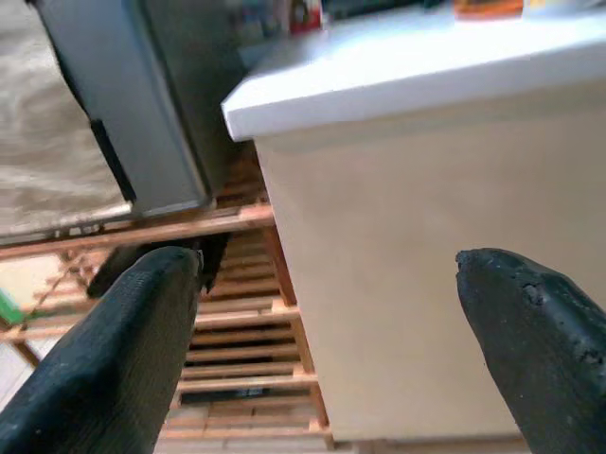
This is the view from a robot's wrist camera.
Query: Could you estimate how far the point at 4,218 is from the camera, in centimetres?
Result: About 54.5 centimetres
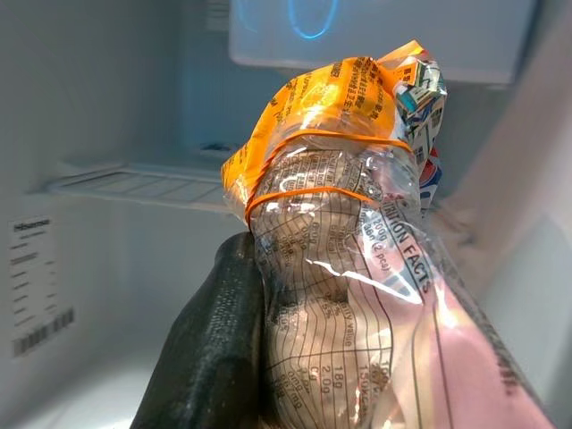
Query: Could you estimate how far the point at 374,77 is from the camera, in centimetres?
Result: About 9.1 centimetres
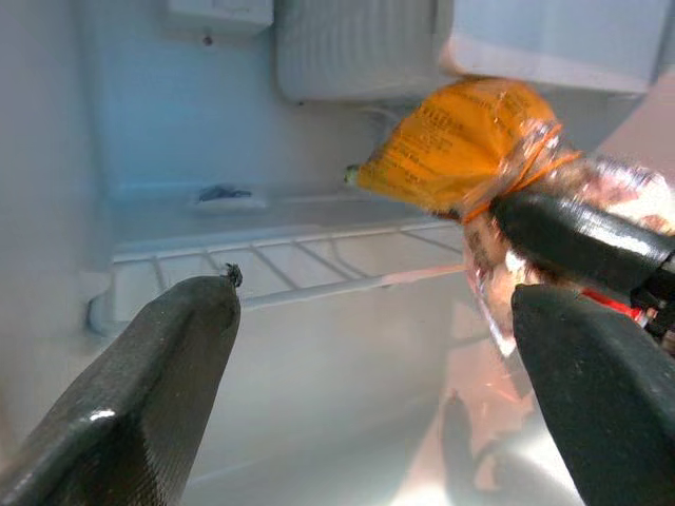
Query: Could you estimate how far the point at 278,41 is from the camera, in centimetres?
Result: About 35.0 centimetres
